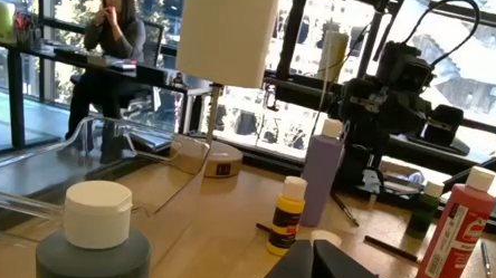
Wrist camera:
Does the hand's line of travel pass the white cap at [97, 203] at a distance of 2 in or less?
1) Yes 2) No
Answer: 2)
Guess how far the lilac bottle is from the lens.
1) 40.3 in 2) 20.7 in
Answer: 2)
Is the white cap at [97, 203] still farther away than 1.1 in along the line the tool tip is pointing?
1) Yes 2) No
Answer: 1)
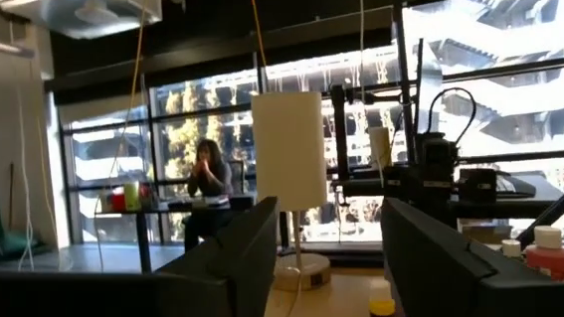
Guess how far the bottle at [549, 257] is from the lens.
1) 15.4 in 2) 9.0 in
Answer: 1)
Is the white cap at [547, 233] still farther away than 4.2 in along the line the tool tip is pointing?
1) No 2) Yes
Answer: 2)
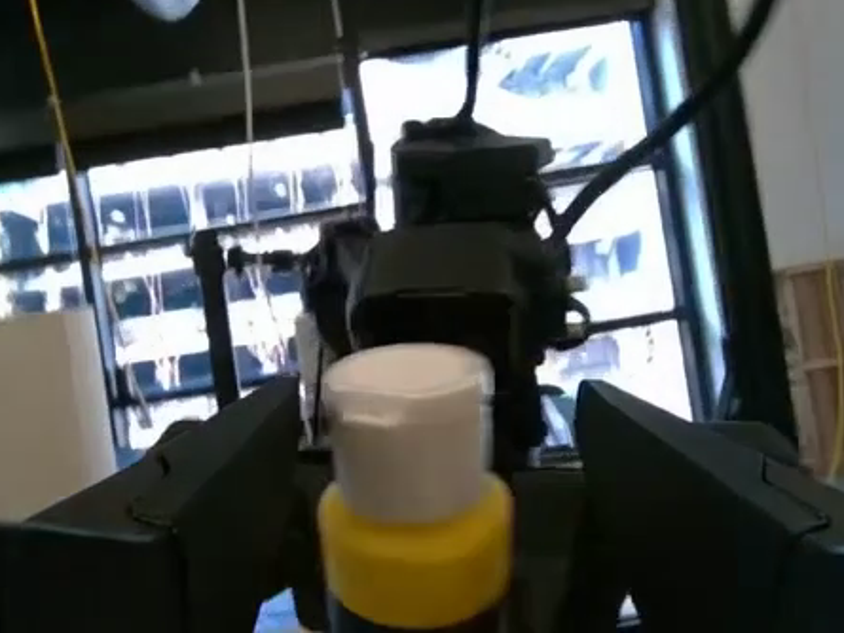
Guess how far the white cap at [404, 389] is from the lens.
1) 3.8 in 2) 5.8 in
Answer: 1)
